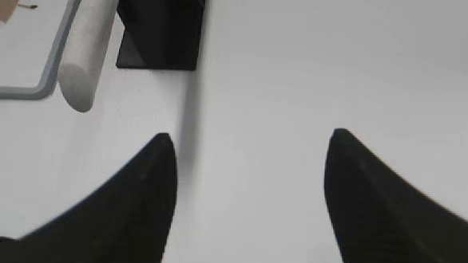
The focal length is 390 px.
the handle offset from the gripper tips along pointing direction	12 centimeters
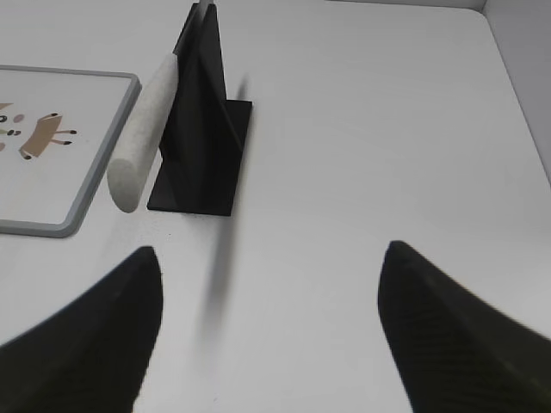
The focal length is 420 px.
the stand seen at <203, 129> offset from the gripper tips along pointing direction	27 centimeters
